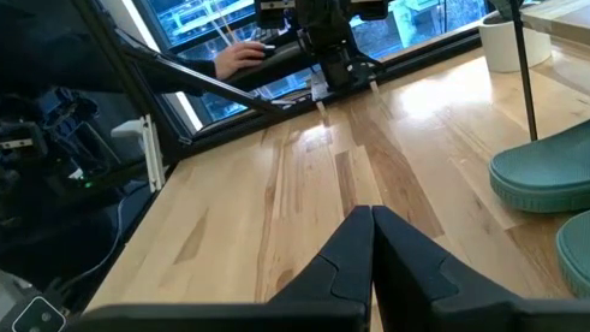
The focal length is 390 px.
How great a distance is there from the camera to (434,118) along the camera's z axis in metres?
0.517

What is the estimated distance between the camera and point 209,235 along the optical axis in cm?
49.7

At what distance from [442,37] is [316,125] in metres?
0.345

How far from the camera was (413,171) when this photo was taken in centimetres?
43.1

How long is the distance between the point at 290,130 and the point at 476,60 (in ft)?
1.138

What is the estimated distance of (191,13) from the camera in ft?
11.377

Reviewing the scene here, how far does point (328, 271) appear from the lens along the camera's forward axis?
2.64 inches

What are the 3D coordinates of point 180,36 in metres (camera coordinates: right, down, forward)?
(-1.019, -1.168, 3.581)

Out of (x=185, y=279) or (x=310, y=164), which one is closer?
(x=185, y=279)

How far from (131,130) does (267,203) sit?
0.402 m

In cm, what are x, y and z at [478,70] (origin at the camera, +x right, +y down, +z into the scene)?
(29.8, -15.5, 59.4)

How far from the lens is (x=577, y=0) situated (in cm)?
26.3

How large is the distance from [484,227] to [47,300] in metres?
0.440

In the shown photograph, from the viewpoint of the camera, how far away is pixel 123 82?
28.51 inches

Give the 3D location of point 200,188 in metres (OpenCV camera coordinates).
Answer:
(-0.150, 0.035, 0.643)

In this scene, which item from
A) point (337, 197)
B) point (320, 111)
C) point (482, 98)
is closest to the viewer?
point (337, 197)

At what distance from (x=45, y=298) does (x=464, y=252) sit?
1.377ft

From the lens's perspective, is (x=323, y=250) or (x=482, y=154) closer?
(x=323, y=250)

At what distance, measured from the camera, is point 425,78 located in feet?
2.147

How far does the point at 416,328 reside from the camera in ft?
0.211

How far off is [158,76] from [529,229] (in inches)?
26.56

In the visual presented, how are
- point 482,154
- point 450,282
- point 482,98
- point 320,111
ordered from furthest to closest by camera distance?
point 320,111 > point 482,98 > point 482,154 > point 450,282

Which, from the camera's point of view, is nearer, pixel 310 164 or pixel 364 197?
pixel 364 197
